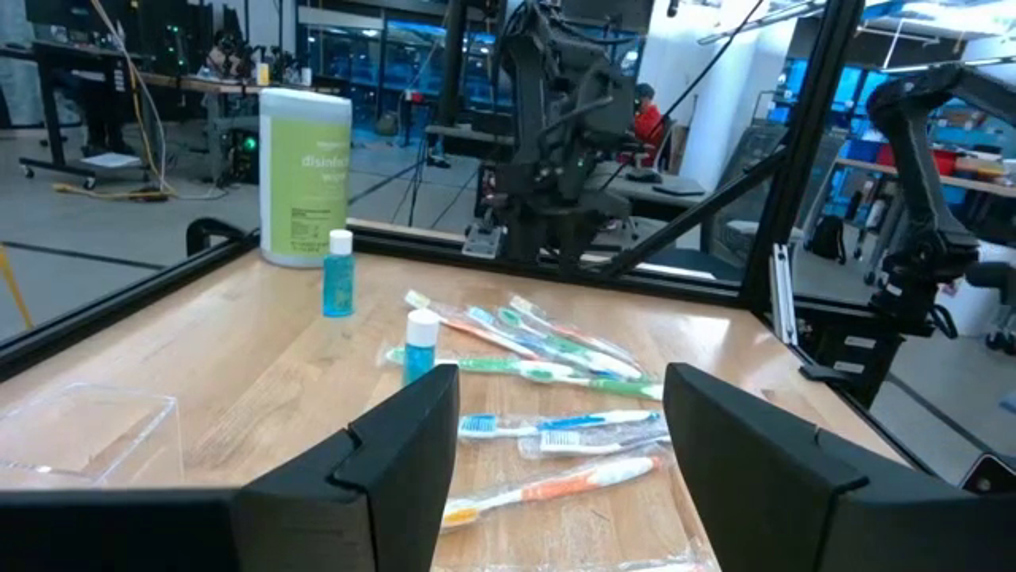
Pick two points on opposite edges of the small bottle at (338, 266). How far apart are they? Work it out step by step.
Real size ≈ 9.2 cm
Endpoints: (338, 231), (338, 316)
Size in the image = 316 − 231 = 85 px
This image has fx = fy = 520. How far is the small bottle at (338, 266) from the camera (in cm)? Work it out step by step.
Distance = focal length × real size ÷ size in the image = 520 × 9.2 ÷ 85 = 56.3 cm
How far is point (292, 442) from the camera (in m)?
0.36
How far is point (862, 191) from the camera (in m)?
4.31
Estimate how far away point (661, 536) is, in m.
0.32
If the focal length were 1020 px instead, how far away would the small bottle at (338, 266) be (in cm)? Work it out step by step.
Distance = focal length × real size ÷ size in the image = 1020 × 9.2 ÷ 85 = 110.4 cm
